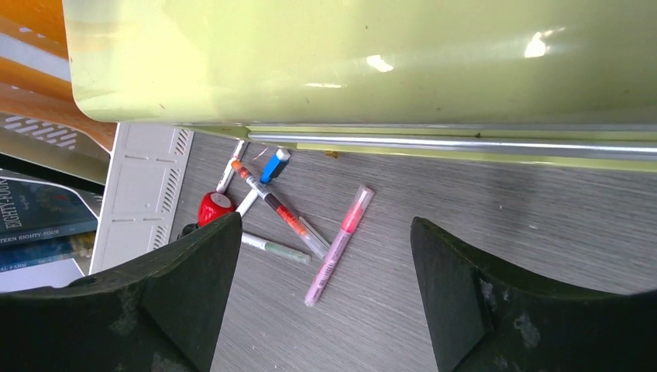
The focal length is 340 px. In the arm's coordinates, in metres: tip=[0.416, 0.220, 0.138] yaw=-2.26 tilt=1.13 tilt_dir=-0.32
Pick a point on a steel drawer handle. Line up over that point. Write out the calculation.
Steel drawer handle: at (465, 144)
Spot straight below the gripper: (426, 226)
Gap right in the picture ≈ 0.050 m
Gap up in the picture ≈ 0.039 m
Picture right, in the arm's axes = (cos(yaw), sin(yaw)) = (cos(-2.26), sin(-2.26)) = (-0.636, -0.772)
Picture up, in the arm's axes = (-sin(yaw), cos(yaw)) = (0.772, -0.636)
Move = gap right × picture right + gap up × picture up = 0.050 × (-0.636, -0.772) + 0.039 × (0.772, -0.636) = (-0.002, -0.063) m
New position = tip + move = (0.416, 0.220) + (-0.002, -0.063) = (0.414, 0.157) m
Length of the move = √((-0.002)² + (-0.063)²) = 0.063 m
Lined up to begin with (within 0.02 m)? 0.063 ≥ 0.02, so no
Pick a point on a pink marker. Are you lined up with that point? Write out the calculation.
Pink marker: at (341, 244)
Spot straight below the gripper: (426, 226)
Gap right in the picture ≈ -0.070 m
Gap up in the picture ≈ -0.015 m
Picture right, in the arm's axes = (cos(yaw), sin(yaw)) = (cos(-2.26), sin(-2.26)) = (-0.636, -0.772)
Picture up, in the arm's axes = (-sin(yaw), cos(yaw)) = (0.772, -0.636)
Move = gap right × picture right + gap up × picture up = -0.070 × (-0.636, -0.772) + (-0.015) × (0.772, -0.636) = (0.033, 0.064) m
New position = tip + move = (0.416, 0.220) + (0.033, 0.064) = (0.449, 0.284) m
Length of the move = √(0.033² + 0.064²) = 0.072 m
Lined up (within 0.02 m)? 0.072 ≥ 0.02, so no
